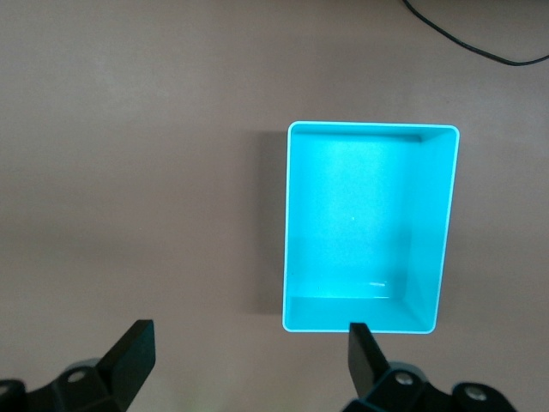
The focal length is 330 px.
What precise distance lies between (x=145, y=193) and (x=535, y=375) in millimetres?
811

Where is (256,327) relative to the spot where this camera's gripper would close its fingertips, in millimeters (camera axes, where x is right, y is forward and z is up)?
(-27, 454, -164)

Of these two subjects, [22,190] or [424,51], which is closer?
[424,51]

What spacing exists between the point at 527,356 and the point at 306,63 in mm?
683

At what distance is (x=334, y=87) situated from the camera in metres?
0.54

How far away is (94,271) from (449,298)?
652 millimetres

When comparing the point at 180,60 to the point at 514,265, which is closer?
the point at 180,60

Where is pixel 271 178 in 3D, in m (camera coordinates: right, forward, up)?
(-0.008, 0.568, 0.048)

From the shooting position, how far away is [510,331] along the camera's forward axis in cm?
62.3

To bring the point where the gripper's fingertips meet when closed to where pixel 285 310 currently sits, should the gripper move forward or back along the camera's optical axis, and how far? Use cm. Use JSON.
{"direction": "forward", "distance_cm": 31.3}

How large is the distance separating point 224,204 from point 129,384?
1.506ft

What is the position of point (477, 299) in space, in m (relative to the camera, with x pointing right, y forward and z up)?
(0.374, 0.612, -0.172)

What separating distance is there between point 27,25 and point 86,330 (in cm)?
52.8

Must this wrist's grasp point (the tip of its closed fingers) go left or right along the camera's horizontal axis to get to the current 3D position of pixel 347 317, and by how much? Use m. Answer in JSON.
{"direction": "right", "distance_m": 0.126}

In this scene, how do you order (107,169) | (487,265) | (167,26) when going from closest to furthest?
1. (167,26)
2. (107,169)
3. (487,265)

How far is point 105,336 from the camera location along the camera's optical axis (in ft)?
2.03

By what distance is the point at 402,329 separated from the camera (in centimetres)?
50.0

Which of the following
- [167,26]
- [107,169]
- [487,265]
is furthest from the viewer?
[487,265]

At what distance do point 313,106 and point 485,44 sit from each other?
29.2cm

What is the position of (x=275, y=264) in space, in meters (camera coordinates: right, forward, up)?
(-0.001, 0.596, -0.103)

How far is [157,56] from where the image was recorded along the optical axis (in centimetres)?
53.0

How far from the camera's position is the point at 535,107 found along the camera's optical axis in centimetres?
54.9

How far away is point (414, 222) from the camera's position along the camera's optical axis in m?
0.58

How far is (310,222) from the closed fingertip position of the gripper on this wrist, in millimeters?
425

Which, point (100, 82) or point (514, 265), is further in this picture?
point (514, 265)

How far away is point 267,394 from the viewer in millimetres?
644

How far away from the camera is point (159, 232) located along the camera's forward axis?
58.3 cm
